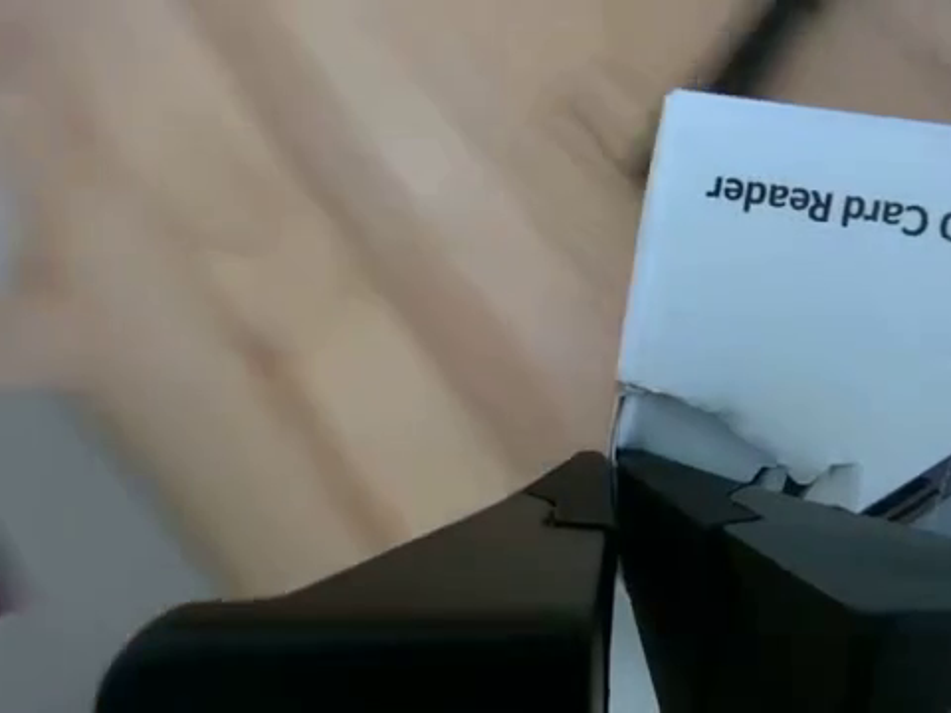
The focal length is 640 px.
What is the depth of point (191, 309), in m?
0.207
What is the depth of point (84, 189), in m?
0.220
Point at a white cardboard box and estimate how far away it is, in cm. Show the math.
Position in the image: (884, 258)
Endpoints: (893, 489), (940, 125)
Span in pixels = √((940 − 893)² + (489 − 125)²) = 367 px
Actual span ≈ 5.4 cm
Distance from the camera = focal length × actual span ÷ span in pixels = 640 × 5.4 ÷ 367 = 9.4 cm
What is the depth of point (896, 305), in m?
0.094
